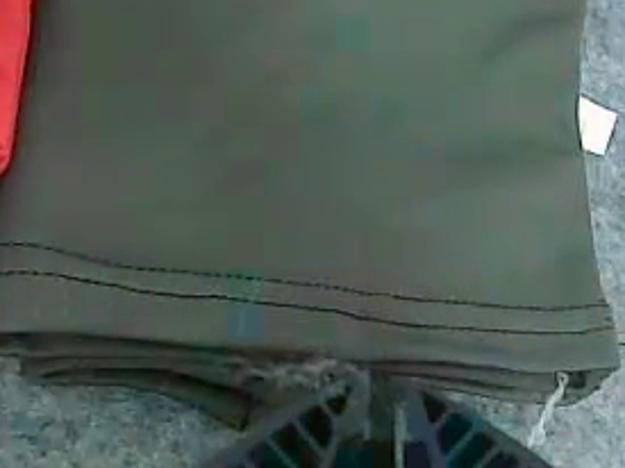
In camera coordinates, the spot at pixel (423, 439) has a depth of 11.6 centimeters.
Measured from the camera, the spot at pixel (501, 387) is 24.9 centimeters away.
The distance between the lens and the spot at pixel (32, 257) is 21.2 centimeters.
